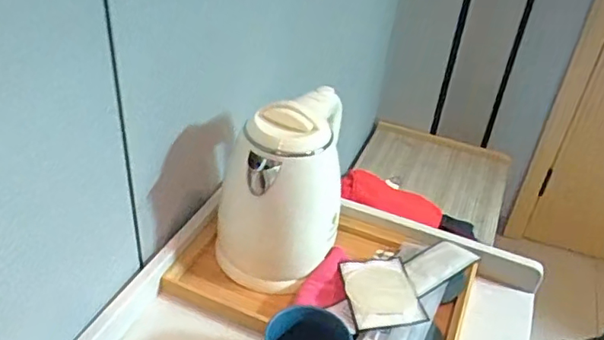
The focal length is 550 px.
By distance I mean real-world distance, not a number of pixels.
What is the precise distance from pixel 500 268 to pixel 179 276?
1.269 feet

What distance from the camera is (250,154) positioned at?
22.33 inches

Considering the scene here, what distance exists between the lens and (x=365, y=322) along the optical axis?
1.911 ft

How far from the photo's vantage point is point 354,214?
73.1cm

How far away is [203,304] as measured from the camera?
0.600m

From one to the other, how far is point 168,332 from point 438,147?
1.175 m

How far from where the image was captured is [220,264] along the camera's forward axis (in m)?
0.656

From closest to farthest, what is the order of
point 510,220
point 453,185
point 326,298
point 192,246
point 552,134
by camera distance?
point 326,298
point 192,246
point 453,185
point 552,134
point 510,220

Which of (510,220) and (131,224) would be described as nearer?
(131,224)

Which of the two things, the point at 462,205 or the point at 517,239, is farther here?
the point at 517,239

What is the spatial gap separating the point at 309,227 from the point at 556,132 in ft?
4.350

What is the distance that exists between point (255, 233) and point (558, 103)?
1.327 m

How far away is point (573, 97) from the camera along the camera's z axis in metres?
1.648

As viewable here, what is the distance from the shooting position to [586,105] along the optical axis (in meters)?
1.680

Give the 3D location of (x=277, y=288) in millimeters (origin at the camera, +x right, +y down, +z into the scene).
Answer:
(-29, 139, 640)

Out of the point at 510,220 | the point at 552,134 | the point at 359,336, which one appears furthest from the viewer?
the point at 510,220

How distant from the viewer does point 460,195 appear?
1.527 m

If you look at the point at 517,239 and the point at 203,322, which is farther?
the point at 517,239

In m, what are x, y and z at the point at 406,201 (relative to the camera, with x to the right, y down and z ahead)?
(0.181, 0.055, 0.980)

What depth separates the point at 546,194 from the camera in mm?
1847

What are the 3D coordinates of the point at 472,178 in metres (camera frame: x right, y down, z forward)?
(0.460, 0.024, 1.540)

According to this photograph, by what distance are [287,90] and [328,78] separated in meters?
0.122

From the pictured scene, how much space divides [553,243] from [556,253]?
0.133 feet
